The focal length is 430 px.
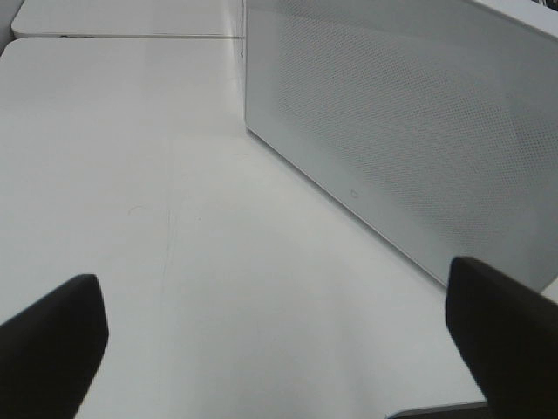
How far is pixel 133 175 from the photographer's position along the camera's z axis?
1.585 ft

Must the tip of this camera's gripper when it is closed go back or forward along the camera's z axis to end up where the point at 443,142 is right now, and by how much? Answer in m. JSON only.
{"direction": "forward", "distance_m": 0.211}

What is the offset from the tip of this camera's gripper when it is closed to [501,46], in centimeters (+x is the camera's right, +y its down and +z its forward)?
(13.9, -12.0, 14.8)

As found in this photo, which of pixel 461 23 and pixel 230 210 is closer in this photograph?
pixel 461 23

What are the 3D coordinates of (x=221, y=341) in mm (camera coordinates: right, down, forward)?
(-48, 128, 365)

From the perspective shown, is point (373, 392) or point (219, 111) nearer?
point (373, 392)

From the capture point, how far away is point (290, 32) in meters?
0.397

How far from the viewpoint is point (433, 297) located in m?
0.408

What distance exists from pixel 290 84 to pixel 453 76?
0.172 metres

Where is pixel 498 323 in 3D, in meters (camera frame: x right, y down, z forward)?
(0.050, 0.030, 0.098)

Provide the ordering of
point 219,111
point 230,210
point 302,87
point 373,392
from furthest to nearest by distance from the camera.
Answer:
point 219,111 > point 230,210 > point 302,87 > point 373,392

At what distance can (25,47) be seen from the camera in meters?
0.633

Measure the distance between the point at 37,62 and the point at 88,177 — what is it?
0.821ft

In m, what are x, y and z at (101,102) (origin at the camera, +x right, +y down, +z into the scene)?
(-0.229, -0.114, 0.563)

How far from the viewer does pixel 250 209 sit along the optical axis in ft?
1.518

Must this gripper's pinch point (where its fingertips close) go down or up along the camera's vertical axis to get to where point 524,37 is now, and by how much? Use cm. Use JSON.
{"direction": "up", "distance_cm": 12.2}

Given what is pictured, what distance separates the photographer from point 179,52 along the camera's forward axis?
25.75 inches

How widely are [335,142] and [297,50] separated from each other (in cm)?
9.4

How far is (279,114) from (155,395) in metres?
0.294

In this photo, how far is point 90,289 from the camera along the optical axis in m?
0.113

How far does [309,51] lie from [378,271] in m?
0.220

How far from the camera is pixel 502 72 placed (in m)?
0.275

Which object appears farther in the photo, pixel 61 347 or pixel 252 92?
pixel 252 92

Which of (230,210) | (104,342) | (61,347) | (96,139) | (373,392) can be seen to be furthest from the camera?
(96,139)

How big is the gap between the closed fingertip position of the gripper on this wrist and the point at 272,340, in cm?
26.6

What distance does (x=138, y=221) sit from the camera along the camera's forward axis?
44.2 cm

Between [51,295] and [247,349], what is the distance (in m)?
0.281
